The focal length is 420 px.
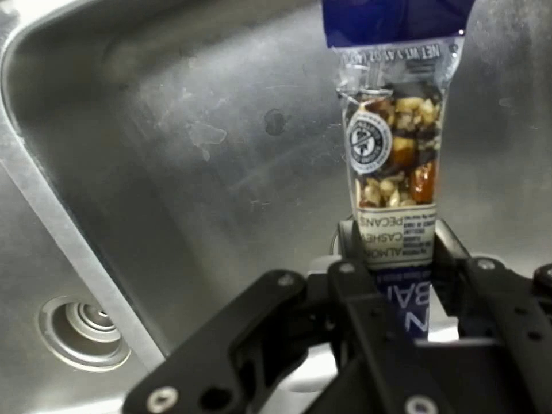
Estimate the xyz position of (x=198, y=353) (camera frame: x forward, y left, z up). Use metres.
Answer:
(0.093, 0.016, -0.032)

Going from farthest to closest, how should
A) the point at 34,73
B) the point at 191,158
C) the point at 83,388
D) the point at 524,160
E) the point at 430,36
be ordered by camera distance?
1. the point at 83,388
2. the point at 191,158
3. the point at 524,160
4. the point at 34,73
5. the point at 430,36

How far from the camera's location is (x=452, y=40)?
0.383ft

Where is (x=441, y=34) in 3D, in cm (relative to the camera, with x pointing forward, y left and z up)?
(11.6, -4.7, 4.9)

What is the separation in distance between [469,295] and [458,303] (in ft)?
0.048

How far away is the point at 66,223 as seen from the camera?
0.997ft

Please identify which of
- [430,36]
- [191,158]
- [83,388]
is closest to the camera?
[430,36]

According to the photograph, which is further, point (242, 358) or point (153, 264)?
point (153, 264)

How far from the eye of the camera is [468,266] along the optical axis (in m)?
0.121

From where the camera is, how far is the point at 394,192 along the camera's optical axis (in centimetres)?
13.8

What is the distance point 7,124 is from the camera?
10.96 inches

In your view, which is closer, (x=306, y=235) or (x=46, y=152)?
(x=46, y=152)

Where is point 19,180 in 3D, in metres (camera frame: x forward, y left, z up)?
(0.296, 0.169, 0.018)

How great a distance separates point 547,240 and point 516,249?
0.028 meters

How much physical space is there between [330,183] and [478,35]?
0.174 metres

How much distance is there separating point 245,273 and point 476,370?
1.231 feet

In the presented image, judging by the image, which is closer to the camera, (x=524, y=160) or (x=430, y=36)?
(x=430, y=36)

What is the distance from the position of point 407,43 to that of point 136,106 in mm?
308

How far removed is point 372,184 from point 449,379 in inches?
2.79

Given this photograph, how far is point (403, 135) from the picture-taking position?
5.11 inches

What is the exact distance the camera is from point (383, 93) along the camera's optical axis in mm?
126

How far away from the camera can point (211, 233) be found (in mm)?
429

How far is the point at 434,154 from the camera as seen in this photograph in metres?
0.133
